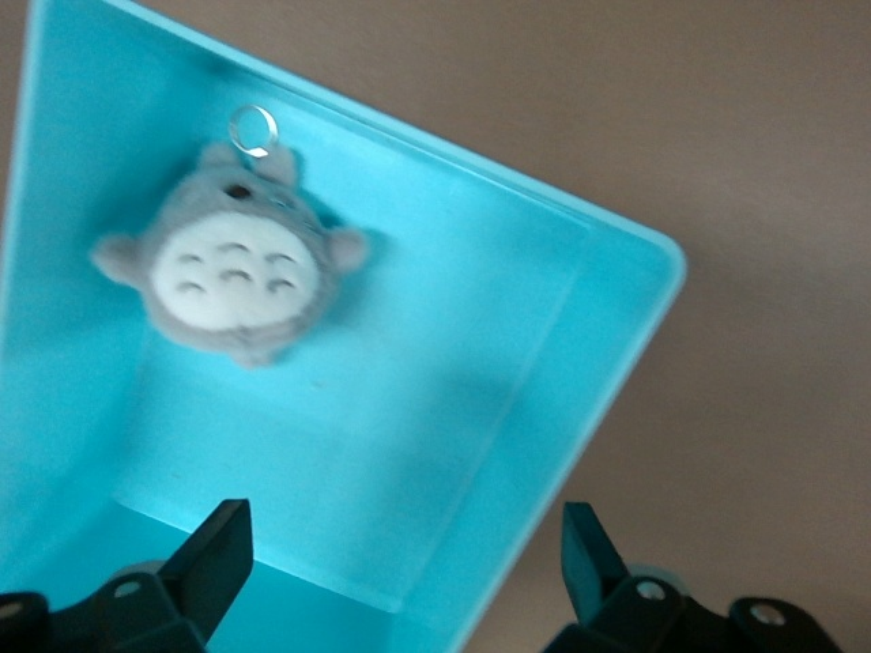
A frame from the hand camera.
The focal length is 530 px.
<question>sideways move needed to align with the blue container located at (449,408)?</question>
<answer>Roughly 1.6 centimetres to the right.</answer>
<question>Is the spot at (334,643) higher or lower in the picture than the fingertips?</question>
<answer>The spot at (334,643) is lower in the picture.</answer>
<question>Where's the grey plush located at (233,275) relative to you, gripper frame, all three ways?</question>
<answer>Go 8.2 centimetres to the left, 8.1 centimetres up and 7.8 centimetres forward.</answer>
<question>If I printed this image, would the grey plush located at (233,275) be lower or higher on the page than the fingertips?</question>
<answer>In the image, the grey plush located at (233,275) appears higher than the fingertips.</answer>
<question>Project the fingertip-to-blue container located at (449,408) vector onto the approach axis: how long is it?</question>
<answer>16.1 centimetres or so.</answer>
